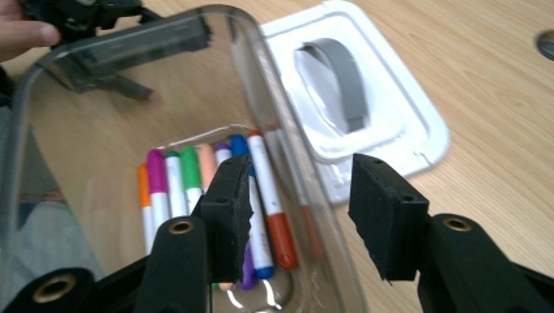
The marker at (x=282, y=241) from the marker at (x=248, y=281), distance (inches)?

1.6

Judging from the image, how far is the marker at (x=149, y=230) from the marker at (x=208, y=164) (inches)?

3.0

